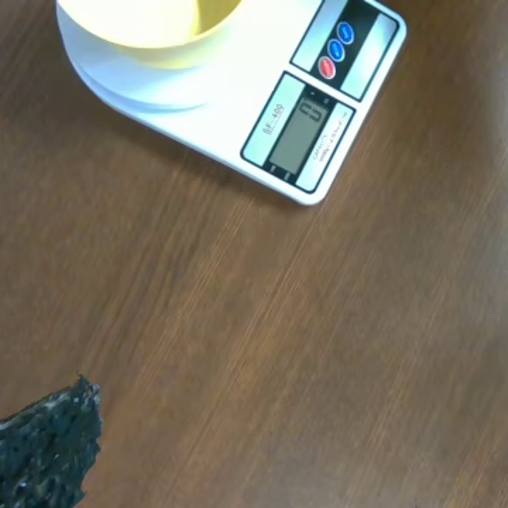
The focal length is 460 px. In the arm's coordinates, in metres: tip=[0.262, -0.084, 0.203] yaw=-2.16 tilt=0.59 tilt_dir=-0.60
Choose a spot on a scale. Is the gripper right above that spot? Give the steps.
Scale: at (267, 107)
Going straight down, the gripper lands at: (315, 348)
Error right in the image ≈ -0.033 m
Error up in the image ≈ 0.159 m
Image right, in the arm's axes = (cos(yaw), sin(yaw)) = (cos(-2.16), sin(-2.16)) = (-0.556, -0.831)
Image up, in the arm's axes = (-sin(yaw), cos(yaw)) = (0.831, -0.556)
Move = error right * image right + error up * image up = -0.033 * (-0.556, -0.831) + 0.159 * (0.831, -0.556) = (0.150, -0.061) m
Goal = tip + move = (0.262, -0.084) + (0.150, -0.061) = (0.412, -0.145) m
Length of the move = sqrt(0.150^2 + (-0.061)^2) = 0.162 m
Lined up (within 0.02 m)? 0.162 >= 0.02, so no
